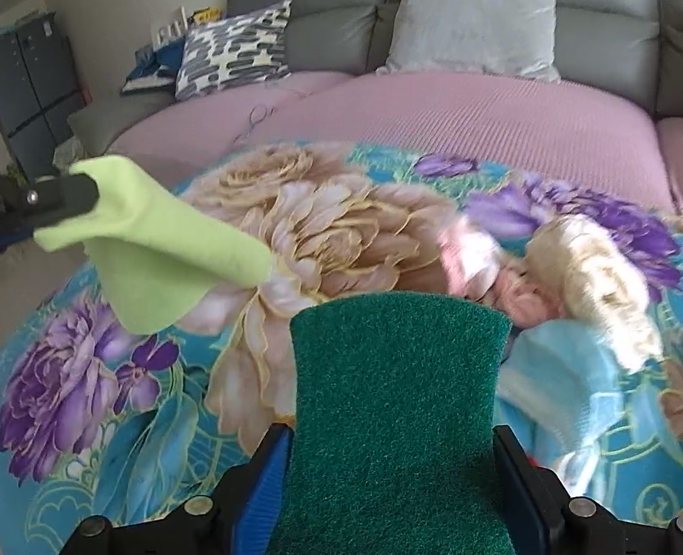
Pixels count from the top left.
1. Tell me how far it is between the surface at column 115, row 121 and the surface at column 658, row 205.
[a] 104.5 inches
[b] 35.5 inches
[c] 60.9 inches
[c]
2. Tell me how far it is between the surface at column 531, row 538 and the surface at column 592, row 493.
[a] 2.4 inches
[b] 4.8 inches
[b]
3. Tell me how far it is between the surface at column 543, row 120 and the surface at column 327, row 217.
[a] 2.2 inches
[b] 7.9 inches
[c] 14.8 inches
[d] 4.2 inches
[c]
